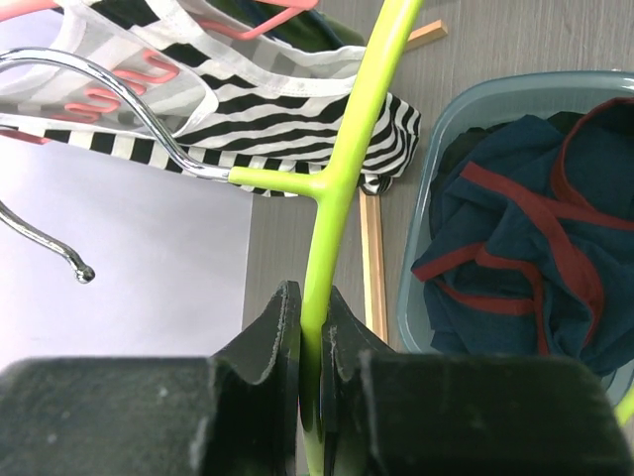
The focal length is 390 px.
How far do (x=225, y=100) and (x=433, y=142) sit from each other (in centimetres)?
29.1

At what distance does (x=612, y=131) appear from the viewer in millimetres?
358

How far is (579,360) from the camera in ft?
1.15

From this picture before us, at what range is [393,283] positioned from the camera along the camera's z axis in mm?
606

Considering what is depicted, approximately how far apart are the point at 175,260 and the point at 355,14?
1.765ft

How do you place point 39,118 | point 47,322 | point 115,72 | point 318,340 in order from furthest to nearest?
point 47,322 → point 39,118 → point 115,72 → point 318,340

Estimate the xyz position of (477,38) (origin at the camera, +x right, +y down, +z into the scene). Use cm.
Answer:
(22.0, -27.7, 52.9)

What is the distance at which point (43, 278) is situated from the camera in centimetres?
56.0

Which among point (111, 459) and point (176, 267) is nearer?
point (111, 459)

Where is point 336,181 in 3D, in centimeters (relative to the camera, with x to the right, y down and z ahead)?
(0.4, -1.3, 9.1)

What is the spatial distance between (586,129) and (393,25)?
0.38m

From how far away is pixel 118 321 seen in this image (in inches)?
25.52

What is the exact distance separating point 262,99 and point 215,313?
59.5 cm

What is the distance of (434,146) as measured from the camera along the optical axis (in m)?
0.49

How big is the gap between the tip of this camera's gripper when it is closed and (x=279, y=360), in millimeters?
76

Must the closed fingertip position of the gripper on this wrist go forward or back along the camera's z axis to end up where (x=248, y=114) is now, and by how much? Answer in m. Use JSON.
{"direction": "forward", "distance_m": 0.168}

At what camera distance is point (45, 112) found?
1.142ft

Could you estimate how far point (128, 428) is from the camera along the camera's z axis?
3.0cm

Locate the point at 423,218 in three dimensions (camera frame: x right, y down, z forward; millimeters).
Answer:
(134, -27, 493)

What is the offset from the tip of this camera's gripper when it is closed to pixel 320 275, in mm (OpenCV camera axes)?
(4, -9, -50)

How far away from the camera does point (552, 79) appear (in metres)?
0.40

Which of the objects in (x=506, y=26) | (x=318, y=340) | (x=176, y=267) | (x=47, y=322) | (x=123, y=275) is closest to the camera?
(x=318, y=340)

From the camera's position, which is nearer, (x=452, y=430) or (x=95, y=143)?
(x=452, y=430)

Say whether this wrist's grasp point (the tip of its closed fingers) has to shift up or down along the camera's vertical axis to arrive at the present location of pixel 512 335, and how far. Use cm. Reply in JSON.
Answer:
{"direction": "down", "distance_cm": 8.0}

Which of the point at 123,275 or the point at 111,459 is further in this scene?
the point at 123,275

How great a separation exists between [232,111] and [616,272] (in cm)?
34.2

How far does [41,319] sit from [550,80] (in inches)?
28.55
